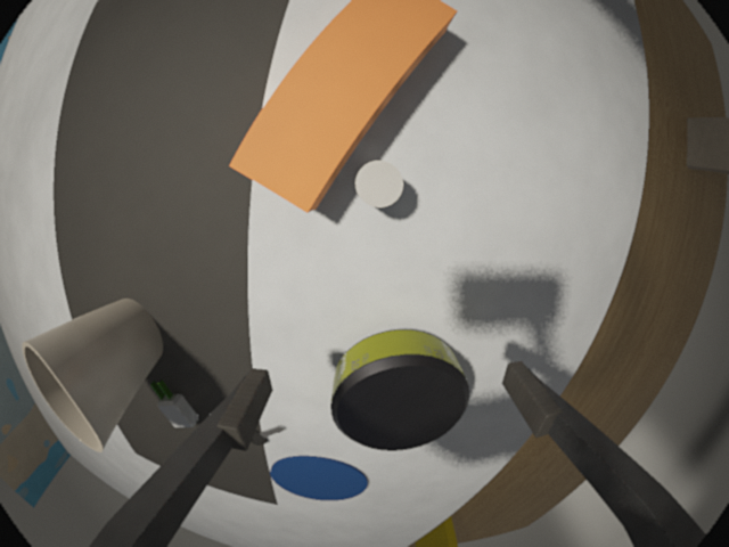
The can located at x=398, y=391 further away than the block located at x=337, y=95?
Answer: Yep.
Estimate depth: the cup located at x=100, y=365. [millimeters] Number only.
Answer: 94
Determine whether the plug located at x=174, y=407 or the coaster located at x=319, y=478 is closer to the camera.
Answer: plug
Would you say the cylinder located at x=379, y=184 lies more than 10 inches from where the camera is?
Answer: Nope.
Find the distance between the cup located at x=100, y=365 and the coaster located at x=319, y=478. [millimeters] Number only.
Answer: 221
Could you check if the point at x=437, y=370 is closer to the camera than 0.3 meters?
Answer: Yep.
